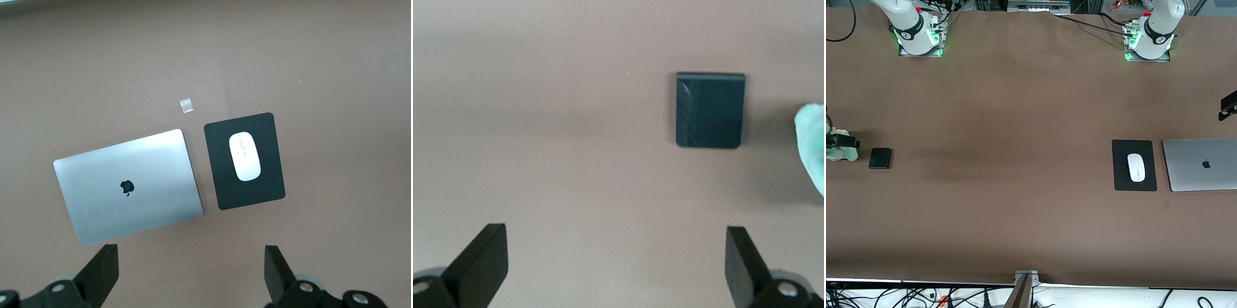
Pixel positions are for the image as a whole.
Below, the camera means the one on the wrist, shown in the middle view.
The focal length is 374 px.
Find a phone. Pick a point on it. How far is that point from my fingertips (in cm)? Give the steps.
Where the fingertips would meet: at (619, 235), depth ≈ 16.4 cm
Phone: at (709, 108), depth ≈ 40.4 cm
Forward = object depth - fingertip depth = 40.4 - 16.4 = 24.0 cm
Right of the fingertips ≈ 8.1 cm
Down from the fingertips ≈ -5.0 cm
Total distance = √(forward² + right² + down²) = √(24.0² + 8.1² + (-5.0)²) = 25.8 cm
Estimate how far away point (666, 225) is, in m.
0.470
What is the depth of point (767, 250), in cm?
46.2
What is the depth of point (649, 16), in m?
0.392
